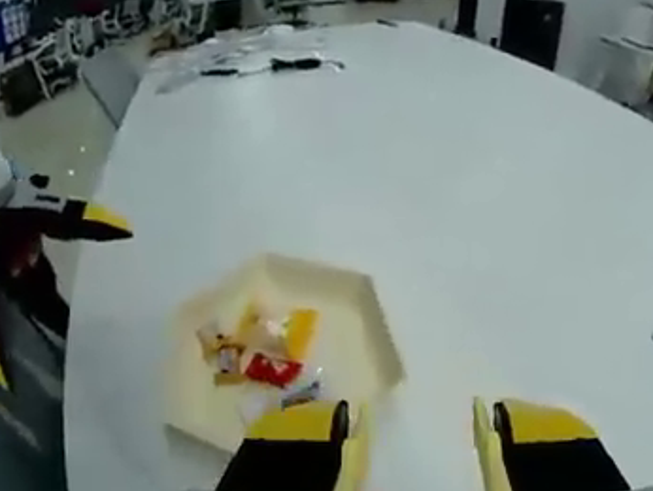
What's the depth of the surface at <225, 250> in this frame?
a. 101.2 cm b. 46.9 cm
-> b
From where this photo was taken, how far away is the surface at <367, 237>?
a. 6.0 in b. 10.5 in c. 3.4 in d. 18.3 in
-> d
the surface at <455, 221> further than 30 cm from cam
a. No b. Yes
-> b
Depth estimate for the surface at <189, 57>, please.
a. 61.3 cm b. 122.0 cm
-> b
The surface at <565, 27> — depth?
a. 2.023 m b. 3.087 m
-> a
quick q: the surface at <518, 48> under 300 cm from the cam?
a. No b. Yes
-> b
